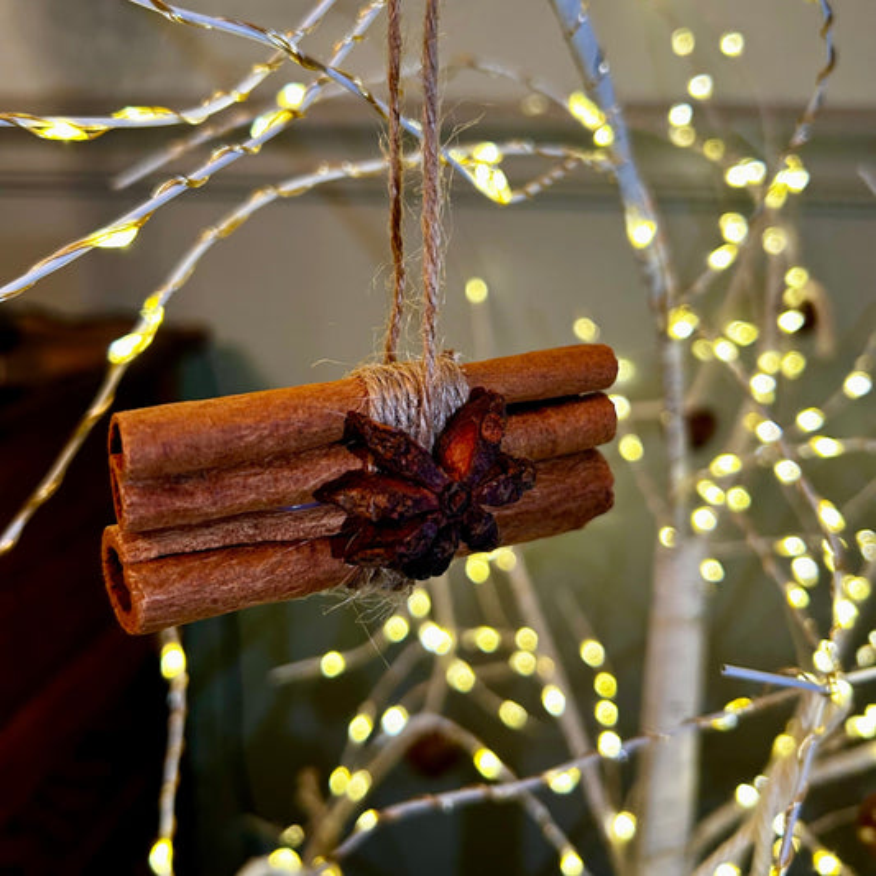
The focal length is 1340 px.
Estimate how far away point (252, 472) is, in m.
0.203
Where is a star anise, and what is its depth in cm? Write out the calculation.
Location: (426, 490)
Edge pixels: (336, 538), (500, 451)
Size in the image = sqrt((500 - 336)**2 + (538 - 451)**2) = 186 px
Real size ~ 2.8 cm
Depth = focal length * real size / size in the image = 1340 * 2.8 / 186 = 20.2 cm
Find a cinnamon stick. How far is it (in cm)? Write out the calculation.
Location: (314, 559)
Edge pixels: (112, 599), (610, 490)
Size in the image = sqrt((610 - 112)**2 + (599 - 490)**2) = 510 px
Real size ~ 7.8 cm
Depth = focal length * real size / size in the image = 1340 * 7.8 / 510 = 20.5 cm
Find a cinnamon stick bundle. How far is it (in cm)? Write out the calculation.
Location: (275, 464)
Edge pixels: (107, 533), (610, 414)
Size in the image = sqrt((610 - 107)**2 + (533 - 414)**2) = 517 px
Real size ~ 7.8 cm
Depth = focal length * real size / size in the image = 1340 * 7.8 / 517 = 20.2 cm
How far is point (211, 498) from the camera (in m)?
0.200
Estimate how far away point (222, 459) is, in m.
0.198
